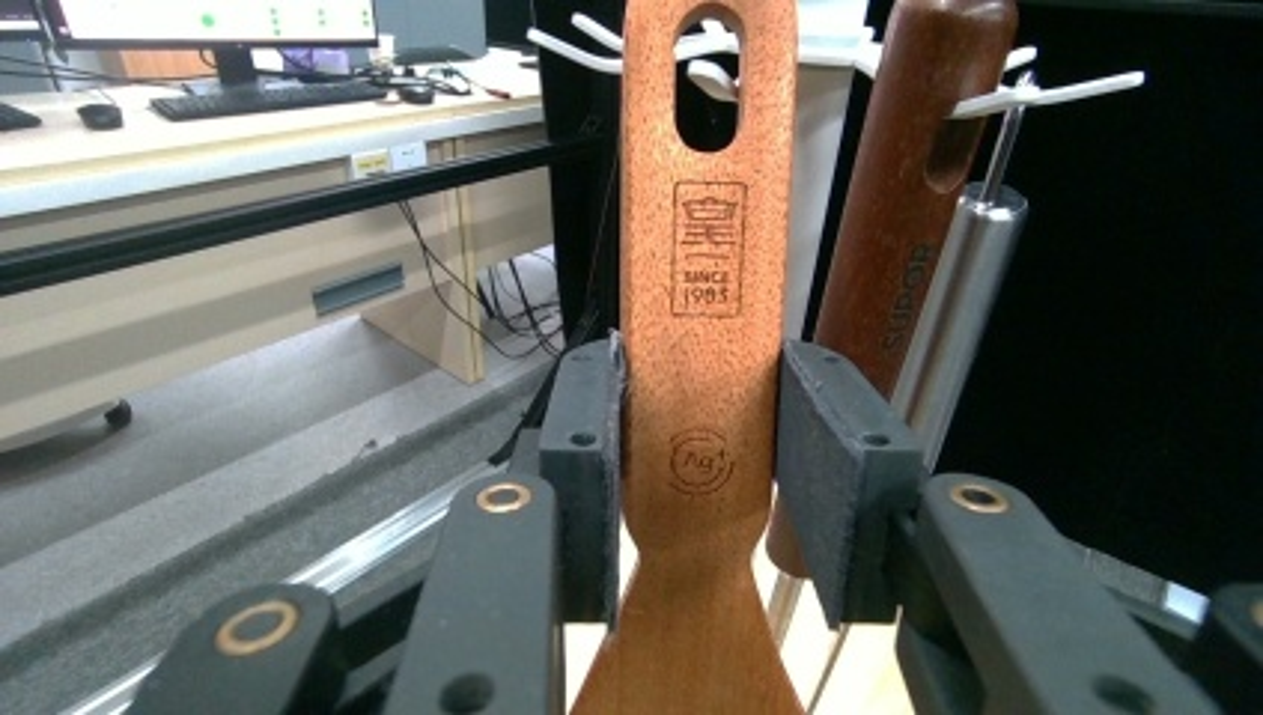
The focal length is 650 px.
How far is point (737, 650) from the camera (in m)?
0.11
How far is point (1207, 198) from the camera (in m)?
0.89
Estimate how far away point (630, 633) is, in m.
0.10
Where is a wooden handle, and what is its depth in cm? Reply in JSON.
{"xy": [948, 37], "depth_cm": 9.8}
